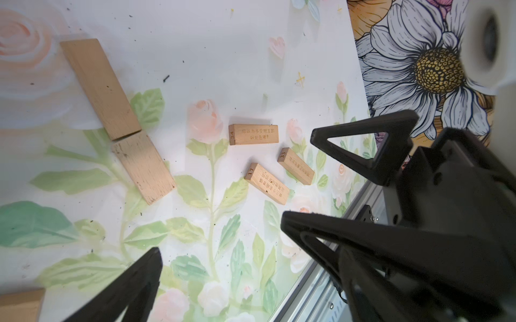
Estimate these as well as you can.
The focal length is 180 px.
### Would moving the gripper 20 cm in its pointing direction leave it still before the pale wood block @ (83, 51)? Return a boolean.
False

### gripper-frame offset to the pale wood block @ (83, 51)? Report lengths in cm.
13.4 cm left, 9.2 cm up, 10.0 cm forward

